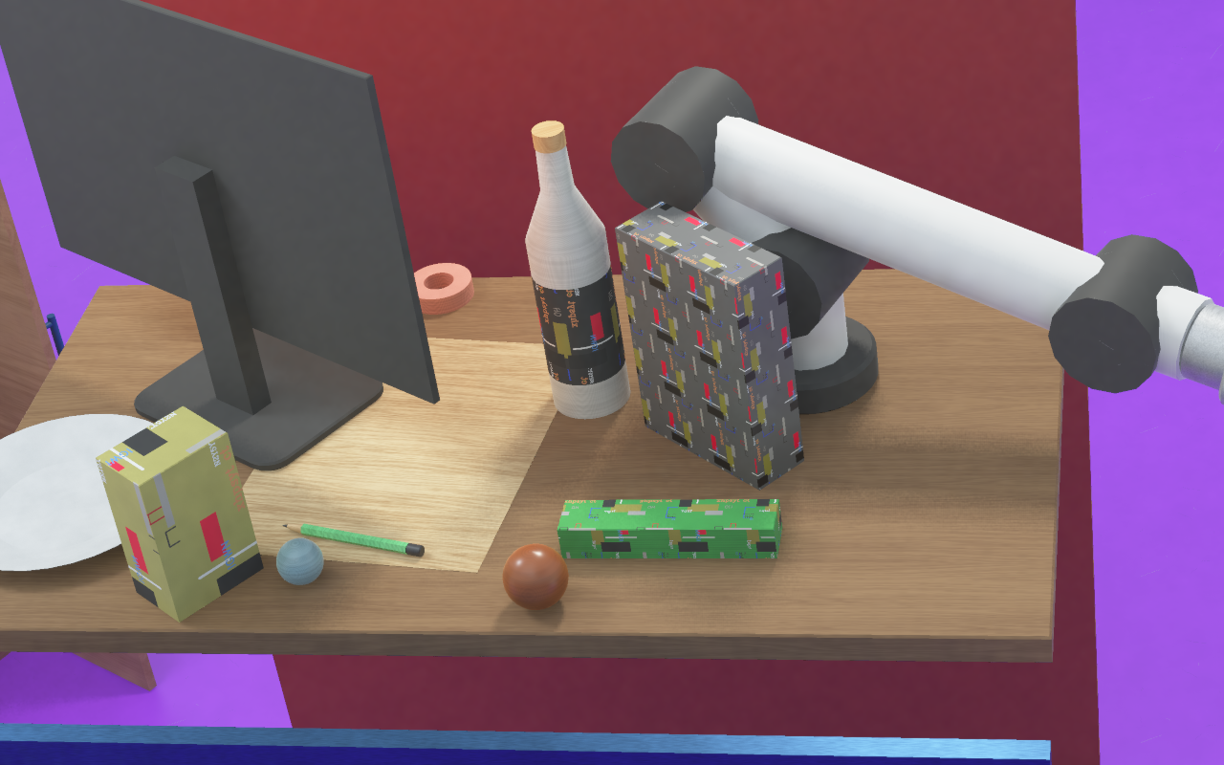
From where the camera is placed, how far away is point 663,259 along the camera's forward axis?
7.592 feet

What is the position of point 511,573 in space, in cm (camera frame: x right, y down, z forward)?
(-8.8, 16.6, 224.8)

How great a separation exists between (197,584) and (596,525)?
0.363 meters

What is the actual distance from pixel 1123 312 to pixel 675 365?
0.412m

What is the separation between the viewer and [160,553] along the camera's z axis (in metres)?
2.281

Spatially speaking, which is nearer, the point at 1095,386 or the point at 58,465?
the point at 1095,386

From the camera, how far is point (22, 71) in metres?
2.571

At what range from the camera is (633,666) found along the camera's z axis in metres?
3.303

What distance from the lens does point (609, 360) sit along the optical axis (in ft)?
8.116

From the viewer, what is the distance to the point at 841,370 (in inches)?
96.55

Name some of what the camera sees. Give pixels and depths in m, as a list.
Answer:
- box (670, 529): 2.291 m
- pencil (359, 539): 2.378 m

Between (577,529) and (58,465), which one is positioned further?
(58,465)

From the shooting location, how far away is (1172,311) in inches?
88.71

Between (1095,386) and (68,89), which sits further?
(68,89)

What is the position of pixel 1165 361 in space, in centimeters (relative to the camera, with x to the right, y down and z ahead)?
(48.3, -1.8, 226.1)

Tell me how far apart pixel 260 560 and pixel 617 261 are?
72.6 cm

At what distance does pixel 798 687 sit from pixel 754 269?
1130 millimetres

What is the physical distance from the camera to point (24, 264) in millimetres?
3265
